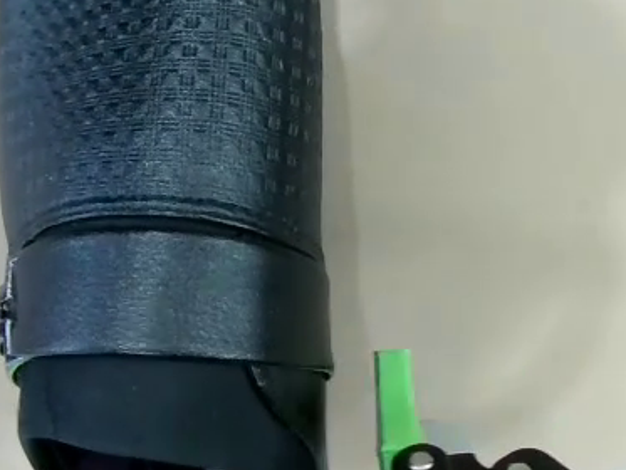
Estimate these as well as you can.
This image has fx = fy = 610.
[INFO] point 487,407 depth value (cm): 22.3
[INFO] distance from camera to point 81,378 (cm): 10.2
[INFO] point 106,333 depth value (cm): 10.3
